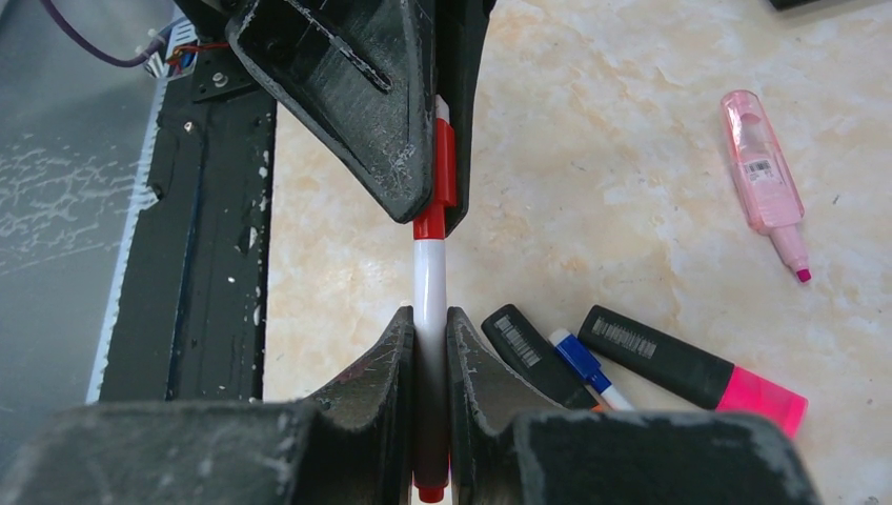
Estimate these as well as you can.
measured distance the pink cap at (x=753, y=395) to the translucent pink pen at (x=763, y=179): 12.5 centimeters.
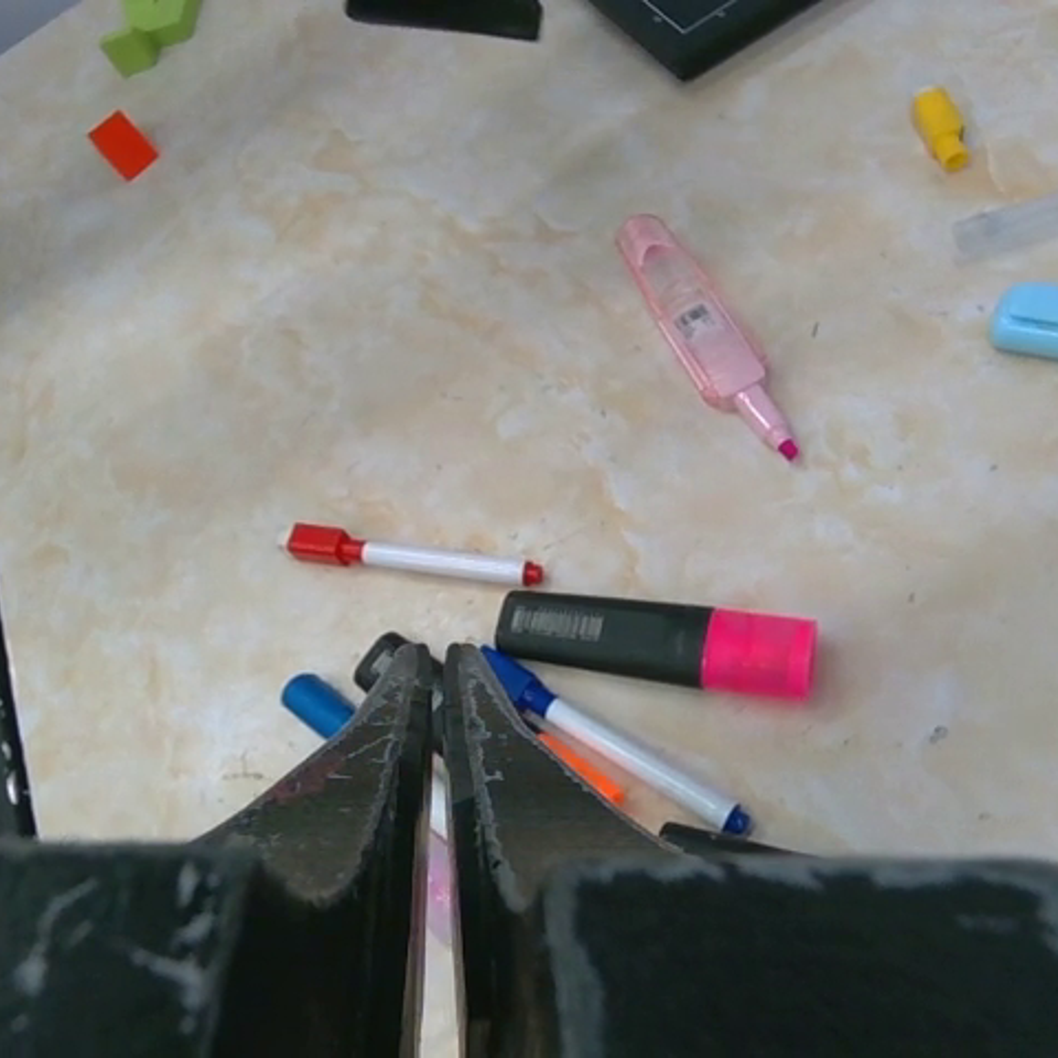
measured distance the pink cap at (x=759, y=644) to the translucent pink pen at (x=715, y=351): 11.9 centimeters.
